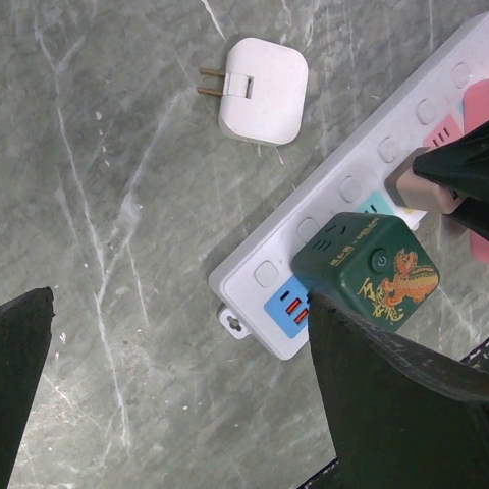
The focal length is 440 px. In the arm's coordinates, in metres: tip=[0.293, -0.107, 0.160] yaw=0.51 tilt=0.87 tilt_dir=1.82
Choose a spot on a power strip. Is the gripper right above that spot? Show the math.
Power strip: pixel (415, 121)
Spot straight below the gripper: (122, 260)
Error right in the image ≈ 0.204 m
Error up in the image ≈ 0.099 m
Image right, in the arm's axes = (cos(yaw), sin(yaw)) = (cos(0.51), sin(0.51)) = (0.873, 0.488)
Image up, in the arm's axes = (-sin(yaw), cos(yaw)) = (-0.488, 0.873)
Move = error right × image right + error up × image up = 0.204 × (0.873, 0.488) + 0.099 × (-0.488, 0.873) = (0.130, 0.186) m
Goal = tip + move = (0.293, -0.107) + (0.130, 0.186) = (0.423, 0.079) m
Length of the move = √(0.130² + 0.186²) = 0.227 m
Lined up (within 0.02 m)? 0.227 ≥ 0.02, so no
